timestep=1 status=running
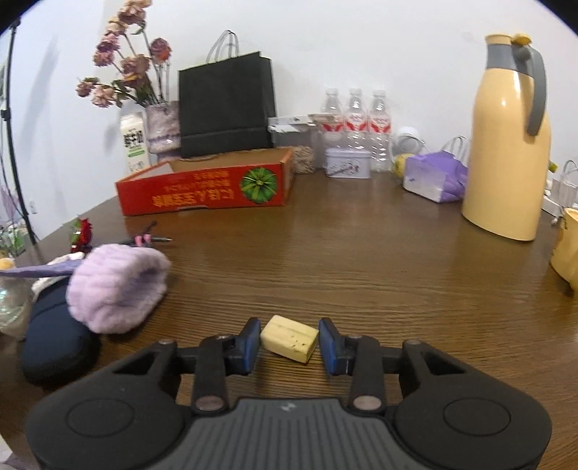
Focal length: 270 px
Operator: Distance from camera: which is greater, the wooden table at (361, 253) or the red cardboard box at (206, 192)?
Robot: red cardboard box
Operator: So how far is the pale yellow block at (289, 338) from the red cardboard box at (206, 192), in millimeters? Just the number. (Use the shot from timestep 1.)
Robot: 347
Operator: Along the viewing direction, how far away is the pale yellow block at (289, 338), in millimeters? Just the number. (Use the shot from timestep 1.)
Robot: 147
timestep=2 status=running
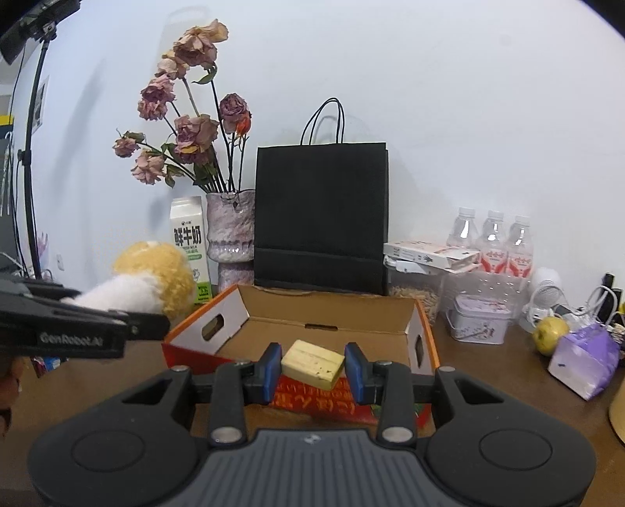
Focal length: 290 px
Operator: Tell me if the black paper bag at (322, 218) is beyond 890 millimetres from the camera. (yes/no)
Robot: No.
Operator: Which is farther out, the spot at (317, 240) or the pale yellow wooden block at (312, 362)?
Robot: spot at (317, 240)
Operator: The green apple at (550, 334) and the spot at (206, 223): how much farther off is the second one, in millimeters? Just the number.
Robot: 233
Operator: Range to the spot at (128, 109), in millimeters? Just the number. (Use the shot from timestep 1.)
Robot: 728
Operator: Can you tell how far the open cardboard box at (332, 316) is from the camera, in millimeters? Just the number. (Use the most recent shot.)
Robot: 508
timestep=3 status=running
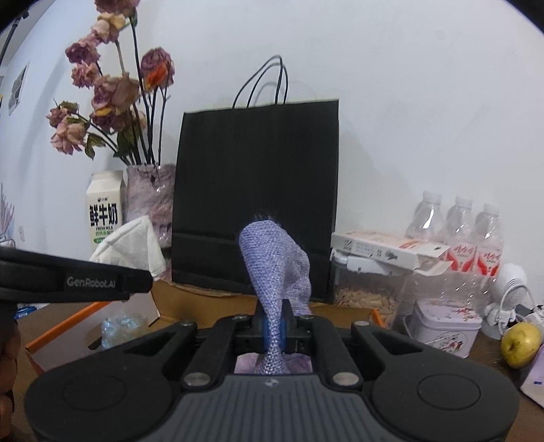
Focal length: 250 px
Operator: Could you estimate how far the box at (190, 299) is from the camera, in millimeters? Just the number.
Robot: 339
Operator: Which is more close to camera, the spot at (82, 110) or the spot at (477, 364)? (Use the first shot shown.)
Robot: spot at (477, 364)
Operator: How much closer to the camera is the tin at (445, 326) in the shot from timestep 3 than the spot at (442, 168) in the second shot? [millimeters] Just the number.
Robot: 243
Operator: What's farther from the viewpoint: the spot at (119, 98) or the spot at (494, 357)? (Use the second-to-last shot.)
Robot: spot at (119, 98)
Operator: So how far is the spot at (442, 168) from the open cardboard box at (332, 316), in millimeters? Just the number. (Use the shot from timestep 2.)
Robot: 368
